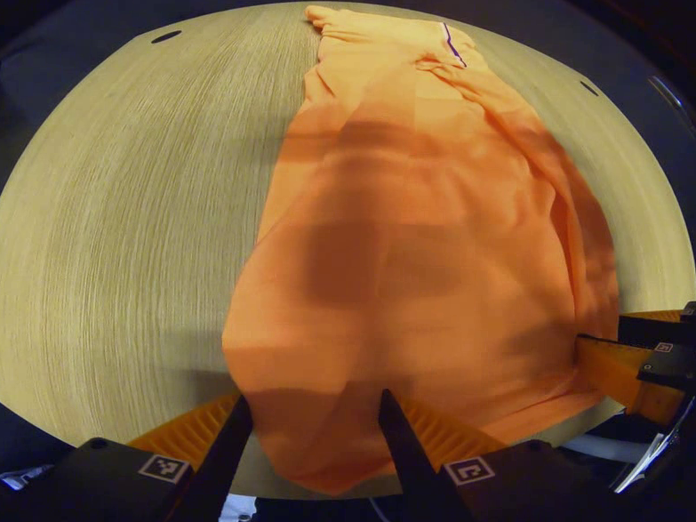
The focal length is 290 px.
Question: From this vantage point, how far off is the pale wood-grain worktop @ (130, 247) in metres? Leave out the unit.
Answer: 0.141

Question: How far from the camera would you say the orange shirt @ (406, 247) is in metres? Leave out the unit.
Answer: 0.152

Question: Need depth of the spot at (300, 421) from the camera. Use metres. Leave out the unit.
Answer: 0.119

Question: What's the distance from my viewpoint to the spot at (280, 199) in metres? Leave out the unit.
Answer: 0.158

